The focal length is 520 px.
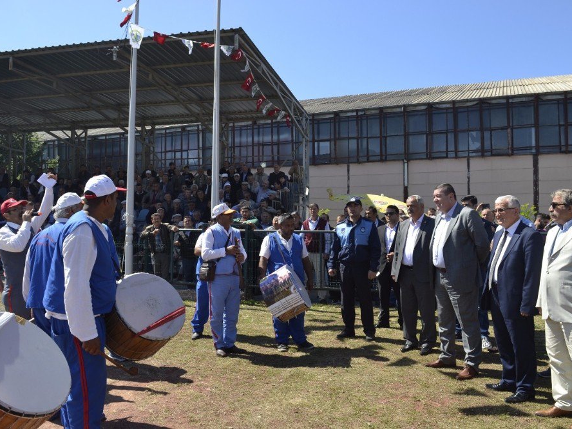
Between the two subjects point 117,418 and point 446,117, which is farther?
point 446,117

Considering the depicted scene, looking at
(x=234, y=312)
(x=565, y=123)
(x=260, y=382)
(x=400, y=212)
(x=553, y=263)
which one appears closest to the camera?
(x=553, y=263)

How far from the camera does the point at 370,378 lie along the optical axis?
584 cm

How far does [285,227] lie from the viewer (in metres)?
7.43

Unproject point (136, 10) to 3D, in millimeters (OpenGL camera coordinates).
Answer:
(-3426, 4666, -12068)

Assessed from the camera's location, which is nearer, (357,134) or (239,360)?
(239,360)

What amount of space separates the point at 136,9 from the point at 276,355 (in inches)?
352

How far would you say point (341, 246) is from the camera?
8.09 metres

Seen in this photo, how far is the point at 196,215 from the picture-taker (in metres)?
13.2

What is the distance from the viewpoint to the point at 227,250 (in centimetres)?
699

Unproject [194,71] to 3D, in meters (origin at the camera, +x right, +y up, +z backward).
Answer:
(-2.74, 4.29, -15.73)

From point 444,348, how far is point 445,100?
832 inches

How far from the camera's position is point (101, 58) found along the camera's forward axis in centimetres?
1474

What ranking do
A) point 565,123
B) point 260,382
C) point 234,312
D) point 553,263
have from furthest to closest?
point 565,123
point 234,312
point 260,382
point 553,263

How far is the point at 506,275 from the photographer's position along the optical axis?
5.11 m

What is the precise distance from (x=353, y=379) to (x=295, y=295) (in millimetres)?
1409

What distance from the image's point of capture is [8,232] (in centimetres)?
604

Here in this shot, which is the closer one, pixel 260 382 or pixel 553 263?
pixel 553 263

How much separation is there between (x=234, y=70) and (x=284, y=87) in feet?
5.13

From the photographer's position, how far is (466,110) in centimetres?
2480

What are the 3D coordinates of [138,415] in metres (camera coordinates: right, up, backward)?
(-1.36, -1.86, -4.88)

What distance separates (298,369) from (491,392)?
7.21 feet

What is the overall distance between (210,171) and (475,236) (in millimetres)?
13762
